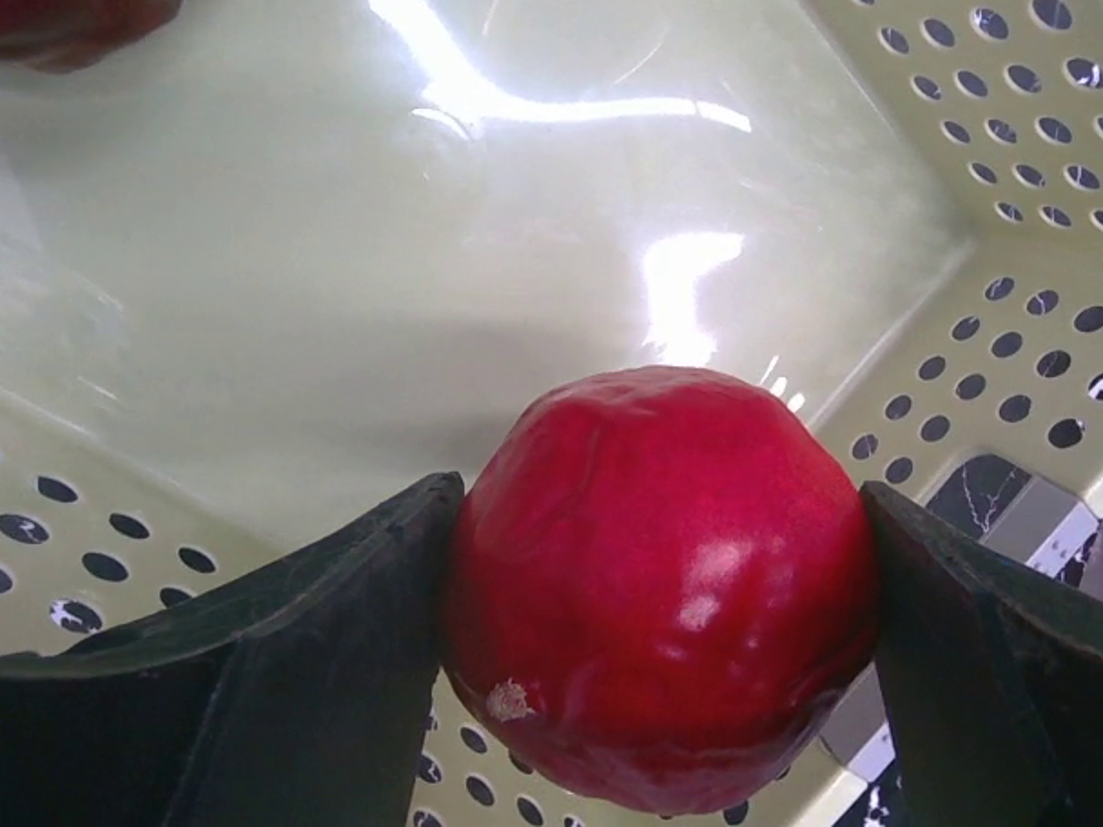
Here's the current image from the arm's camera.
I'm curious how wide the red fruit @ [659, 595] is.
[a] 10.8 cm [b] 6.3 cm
b
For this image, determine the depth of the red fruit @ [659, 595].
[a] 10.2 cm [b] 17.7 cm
a
